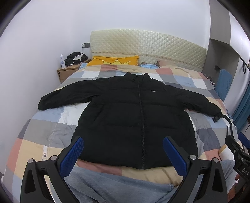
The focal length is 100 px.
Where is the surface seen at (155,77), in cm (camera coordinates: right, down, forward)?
(31.2, -31.5, 89.9)

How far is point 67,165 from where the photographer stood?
0.218ft

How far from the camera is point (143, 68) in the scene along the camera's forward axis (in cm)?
102.0

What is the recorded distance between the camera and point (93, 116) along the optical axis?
441mm

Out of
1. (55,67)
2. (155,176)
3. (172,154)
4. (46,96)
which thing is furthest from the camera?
(55,67)

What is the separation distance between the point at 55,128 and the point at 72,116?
0.126 m

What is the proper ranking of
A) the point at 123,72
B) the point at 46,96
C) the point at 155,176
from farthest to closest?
the point at 123,72 > the point at 46,96 > the point at 155,176

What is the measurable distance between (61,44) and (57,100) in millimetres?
1207

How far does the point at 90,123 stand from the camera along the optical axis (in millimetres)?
408

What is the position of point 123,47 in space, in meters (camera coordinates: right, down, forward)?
(-0.012, -0.842, 1.132)

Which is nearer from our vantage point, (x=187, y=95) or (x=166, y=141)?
(x=166, y=141)

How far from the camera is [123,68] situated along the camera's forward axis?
971mm

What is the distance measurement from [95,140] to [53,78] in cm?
133.6

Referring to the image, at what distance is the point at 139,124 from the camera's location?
406 mm

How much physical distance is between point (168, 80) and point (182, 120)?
0.580 meters

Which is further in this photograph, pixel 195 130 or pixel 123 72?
pixel 123 72

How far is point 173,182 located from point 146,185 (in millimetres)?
122

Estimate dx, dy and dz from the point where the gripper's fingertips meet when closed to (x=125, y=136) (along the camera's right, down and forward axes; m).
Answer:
(0.004, 0.071, 0.234)

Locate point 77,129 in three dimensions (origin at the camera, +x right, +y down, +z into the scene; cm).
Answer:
(-19.5, 8.8, 36.7)

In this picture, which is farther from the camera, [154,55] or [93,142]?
[154,55]

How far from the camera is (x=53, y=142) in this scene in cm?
36.4

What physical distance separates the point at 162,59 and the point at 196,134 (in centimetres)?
111.9

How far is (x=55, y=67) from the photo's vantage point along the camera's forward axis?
107.9 cm

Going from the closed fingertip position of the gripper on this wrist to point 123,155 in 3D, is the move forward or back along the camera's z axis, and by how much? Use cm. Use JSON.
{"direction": "forward", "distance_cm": 17.4}

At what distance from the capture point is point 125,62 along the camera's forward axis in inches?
40.31

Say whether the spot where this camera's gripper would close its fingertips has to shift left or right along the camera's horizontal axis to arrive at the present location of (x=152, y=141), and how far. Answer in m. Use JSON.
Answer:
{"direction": "right", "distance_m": 0.108}

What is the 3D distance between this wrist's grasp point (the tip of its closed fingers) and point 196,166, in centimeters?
10.0
